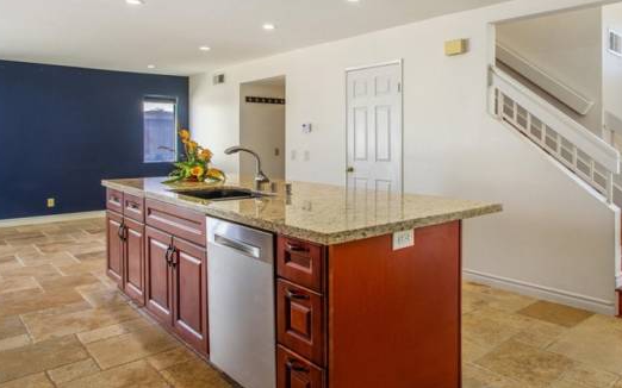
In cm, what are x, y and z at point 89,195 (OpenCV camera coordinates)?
(-348, -1, 802)

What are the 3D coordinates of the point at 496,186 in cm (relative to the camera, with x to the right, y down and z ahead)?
(158, -7, 381)

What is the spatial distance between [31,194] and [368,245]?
7.15m

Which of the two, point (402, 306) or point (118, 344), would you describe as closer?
point (402, 306)

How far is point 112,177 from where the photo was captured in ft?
27.1

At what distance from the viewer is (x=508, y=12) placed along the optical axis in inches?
142

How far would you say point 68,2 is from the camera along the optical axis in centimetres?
409

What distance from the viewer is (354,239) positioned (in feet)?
5.80

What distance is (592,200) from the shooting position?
3231 mm

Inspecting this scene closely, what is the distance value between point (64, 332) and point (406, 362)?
2386 mm

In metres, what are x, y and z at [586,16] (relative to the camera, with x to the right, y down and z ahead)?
(2.85, -1.83, 4.39)

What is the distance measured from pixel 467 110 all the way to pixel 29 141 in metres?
6.51

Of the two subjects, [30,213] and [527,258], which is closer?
[527,258]

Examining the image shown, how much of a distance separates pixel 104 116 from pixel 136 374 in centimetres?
619

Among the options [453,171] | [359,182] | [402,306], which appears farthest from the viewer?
[359,182]

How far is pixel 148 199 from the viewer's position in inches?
130

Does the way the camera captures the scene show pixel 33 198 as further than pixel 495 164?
Yes

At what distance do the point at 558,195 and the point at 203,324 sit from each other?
8.75 ft

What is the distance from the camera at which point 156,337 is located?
3.21 meters

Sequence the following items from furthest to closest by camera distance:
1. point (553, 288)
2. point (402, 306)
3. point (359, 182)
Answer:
point (359, 182)
point (553, 288)
point (402, 306)

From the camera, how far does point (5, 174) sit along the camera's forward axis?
733cm

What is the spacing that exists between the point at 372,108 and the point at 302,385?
3.46m

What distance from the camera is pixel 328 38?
17.0ft
